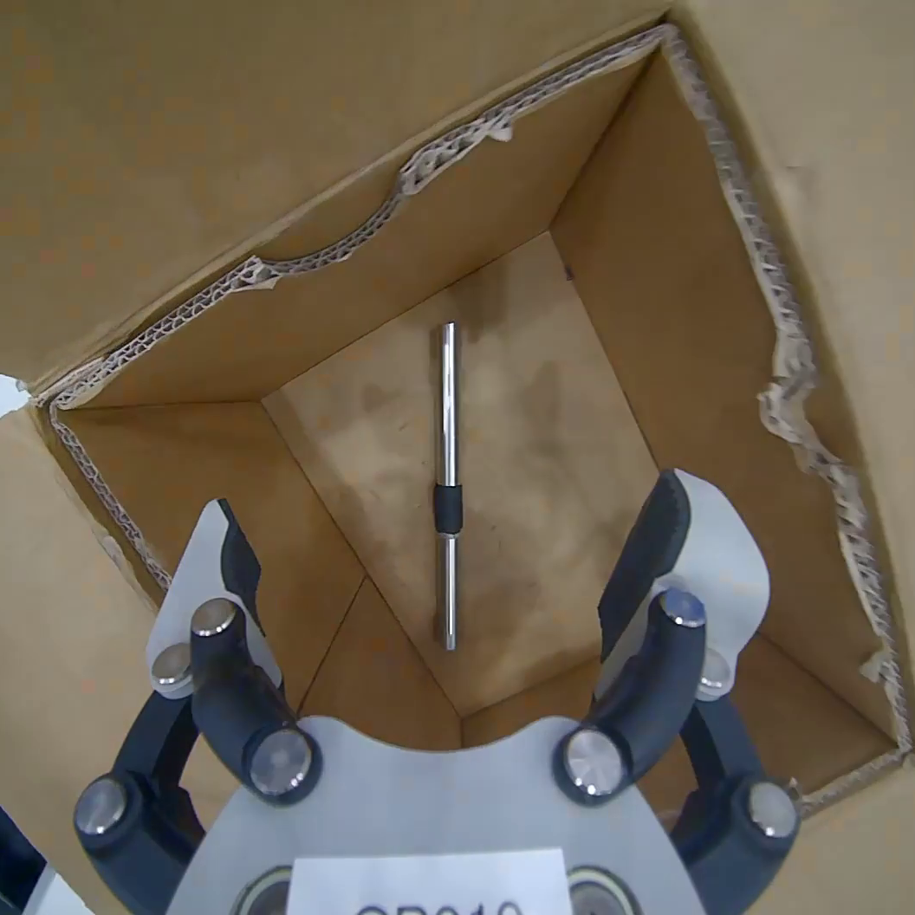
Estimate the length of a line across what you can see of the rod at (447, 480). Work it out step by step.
Actual size ≈ 22.5 cm
Opposite edges: (444, 324), (451, 650)
Size in the image = √((451 - 444)² + (650 - 324)²) = 326 px
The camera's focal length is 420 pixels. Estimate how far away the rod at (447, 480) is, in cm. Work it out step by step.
Distance from the camera = focal length × actual size / size in the image = 420 × 22.5 / 326 = 29.0 cm
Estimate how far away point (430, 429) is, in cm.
28.6
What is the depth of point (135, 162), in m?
0.09
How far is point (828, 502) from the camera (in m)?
0.14
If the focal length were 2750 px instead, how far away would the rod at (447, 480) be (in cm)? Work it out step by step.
Distance from the camera = focal length × actual size / size in the image = 2750 × 22.5 / 326 = 189.8 cm
